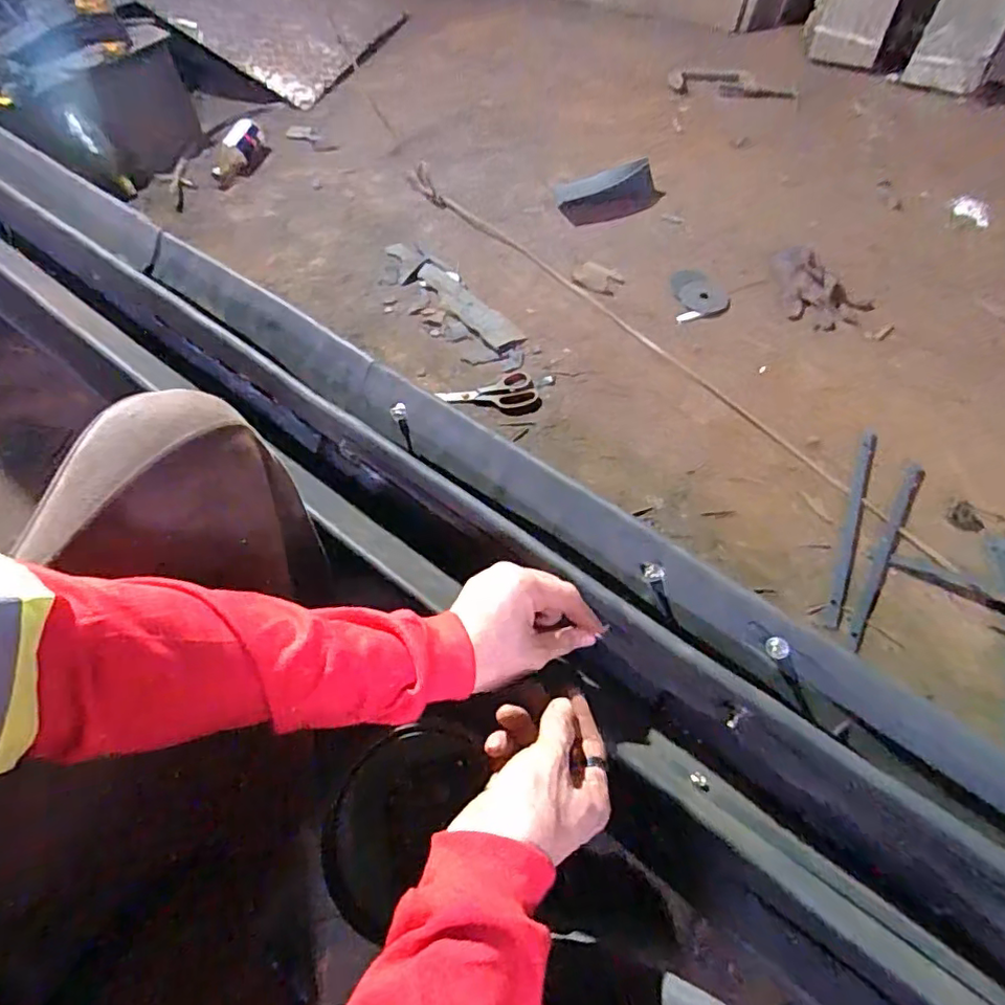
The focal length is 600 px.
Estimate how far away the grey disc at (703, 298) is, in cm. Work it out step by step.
Opposite edges: (680, 288), (728, 309)
True size ≈ 9.4 cm
Apparent size = √((728 − 680)² + (309 − 288)²) = 52 px
Depth = focal length × true size ÷ apparent size = 600 × 9.4 ÷ 52 = 108.5 cm
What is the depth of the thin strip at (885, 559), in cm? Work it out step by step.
Opposite edges: (915, 465), (848, 645)
True size ≈ 25.3 cm
Apparent size = √((915 − 848)² + (645 − 465)²) = 192 px
Depth = focal length × true size ÷ apparent size = 600 × 25.3 ÷ 192 = 79.1 cm
